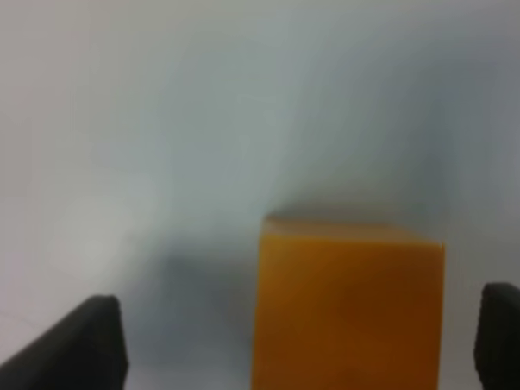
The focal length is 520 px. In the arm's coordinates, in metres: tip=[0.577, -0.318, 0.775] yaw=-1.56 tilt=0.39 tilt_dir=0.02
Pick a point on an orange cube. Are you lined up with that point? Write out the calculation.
Orange cube: at (349, 307)
Spot straight below the gripper: (294, 319)
Error right in the image ≈ 0.011 m
Error up in the image ≈ 0.007 m
Image right, in the arm's axes = (cos(yaw), sin(yaw)) = (cos(-1.56), sin(-1.56)) = (0.011, -1.000)
Image up, in the arm's axes = (-sin(yaw), cos(yaw)) = (1.000, 0.011)
Move = error right × image right + error up × image up = 0.011 × (0.011, -1.000) + 0.007 × (1.000, 0.011) = (0.007, -0.011) m
Goal = tip + move = (0.577, -0.318) + (0.007, -0.011) = (0.584, -0.329) m
Length of the move = √(0.007² + (-0.011)²) = 0.013 m
Lined up (within 0.02 m)? 0.013 < 0.02, so yes
